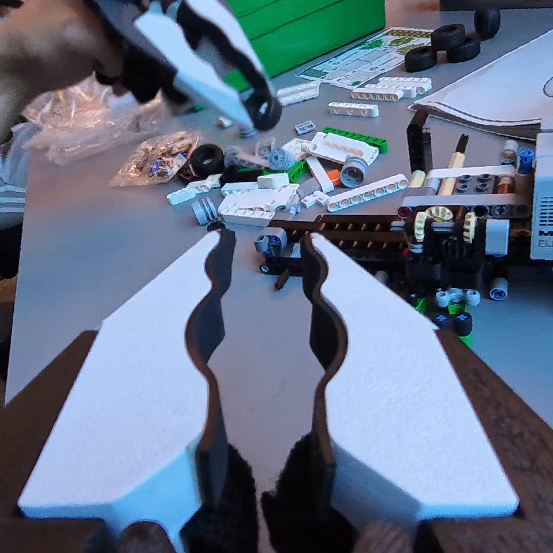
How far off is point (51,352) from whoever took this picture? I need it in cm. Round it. Approximately 29 centimetres.
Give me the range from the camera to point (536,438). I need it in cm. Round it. Close to 7 centimetres.
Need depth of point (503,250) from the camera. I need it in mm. It's roughly 188 millimetres from the lens.
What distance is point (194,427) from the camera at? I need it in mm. Close to 74 millimetres.
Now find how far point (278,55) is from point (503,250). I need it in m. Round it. Somewhere around 0.46 metres.
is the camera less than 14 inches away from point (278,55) no
